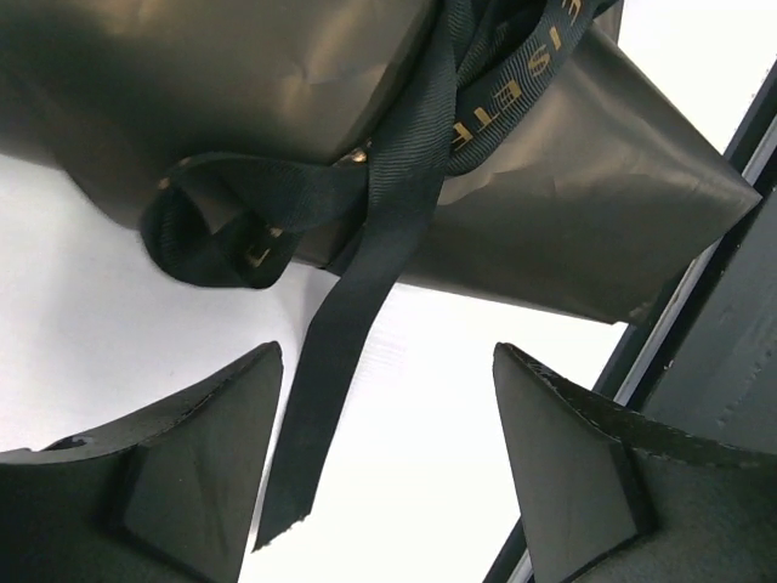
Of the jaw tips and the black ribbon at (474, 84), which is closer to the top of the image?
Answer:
The black ribbon at (474, 84) is closer to the top edge than the jaw tips.
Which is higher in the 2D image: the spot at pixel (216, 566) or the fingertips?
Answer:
The fingertips are higher in the 2D image.
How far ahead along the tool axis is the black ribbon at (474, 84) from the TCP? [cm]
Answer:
Around 4.3 cm to go.
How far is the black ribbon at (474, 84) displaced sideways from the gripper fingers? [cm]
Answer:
2.4 cm right or so.
